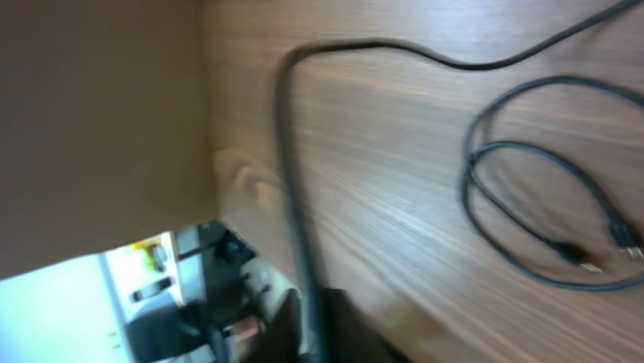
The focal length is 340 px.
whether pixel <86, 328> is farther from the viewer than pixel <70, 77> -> yes
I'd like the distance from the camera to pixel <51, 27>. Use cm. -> 54.8 centimetres
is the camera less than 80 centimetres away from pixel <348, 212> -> yes
